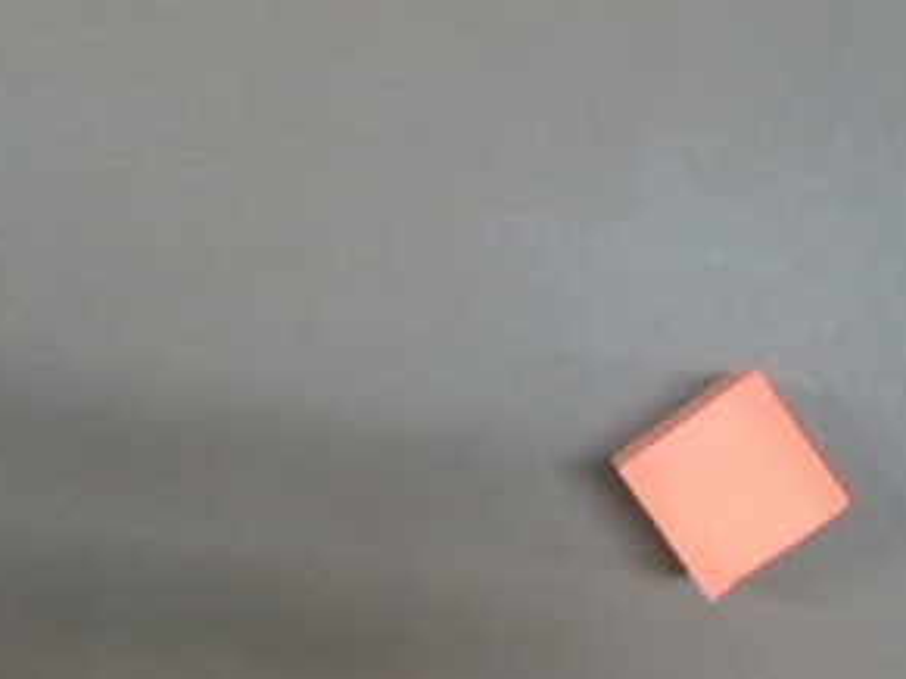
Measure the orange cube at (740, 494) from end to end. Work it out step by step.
Real size: about 6.4 cm
Opposite edges: (679, 408), (782, 553)
Size in pixels = sqrt((782 - 679)^2 + (553 - 408)^2) = 178 px
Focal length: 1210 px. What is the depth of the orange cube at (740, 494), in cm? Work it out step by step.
Depth = focal length * real size / size in pixels = 1210 * 6.4 / 178 = 43.5 cm
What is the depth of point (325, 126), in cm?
49.7
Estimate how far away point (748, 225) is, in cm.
48.8
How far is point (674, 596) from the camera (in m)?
0.498
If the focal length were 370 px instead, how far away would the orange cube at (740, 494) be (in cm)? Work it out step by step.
Depth = focal length * real size / size in pixels = 370 * 6.4 / 178 = 13.3 cm
